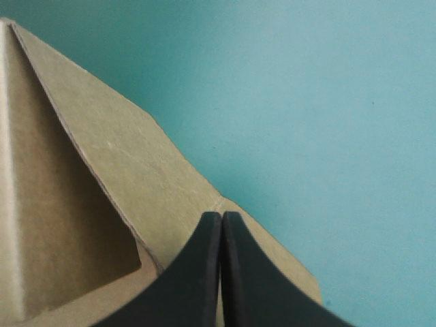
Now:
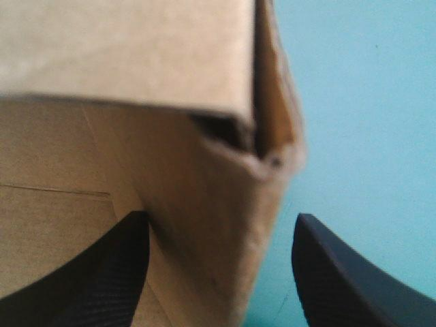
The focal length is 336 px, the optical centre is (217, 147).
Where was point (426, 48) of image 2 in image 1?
[412, 103]
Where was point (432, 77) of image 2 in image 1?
[416, 127]
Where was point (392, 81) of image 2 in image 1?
[383, 128]
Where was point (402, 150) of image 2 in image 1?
[389, 184]
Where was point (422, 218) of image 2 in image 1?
[402, 243]
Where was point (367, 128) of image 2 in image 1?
[361, 164]
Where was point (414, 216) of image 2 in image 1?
[396, 241]
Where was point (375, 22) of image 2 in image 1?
[373, 79]
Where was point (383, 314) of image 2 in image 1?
on the gripper
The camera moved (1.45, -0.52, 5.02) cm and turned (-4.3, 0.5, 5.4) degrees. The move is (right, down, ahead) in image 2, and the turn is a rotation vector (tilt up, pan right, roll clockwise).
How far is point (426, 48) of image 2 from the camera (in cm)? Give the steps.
Same point in image 1: (412, 103)
Lens distortion: small
With the camera's turn undone = (412, 103) rotated by (4.3, -0.5, -5.4) degrees = (405, 59)
Shift in x = 405 - 426 = -21 px
Pixels from centre = 405 - 217 = 188 px
Depth = (focal length * move right - pixels from centre * move ahead) / shift = (336 * 1.45 - 188 * 5.02) / (-21) = (487.2 - 943.76) / (-21) = -456.56 / (-21) = 21.7 cm
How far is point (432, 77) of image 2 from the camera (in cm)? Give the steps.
Same point in image 1: (416, 127)
Lens distortion: small
With the camera's turn undone = (416, 127) rotated by (4.3, -0.5, -5.4) degrees = (410, 83)
Shift in x = 410 - 432 = -22 px
Pixels from centre = 410 - 217 = 193 px
Depth = (focal length * move right - pixels from centre * move ahead) / shift = (336 * 1.45 - 193 * 5.02) / (-22) = (487.2 - 968.86) / (-22) = -481.66 / (-22) = 21.9 cm
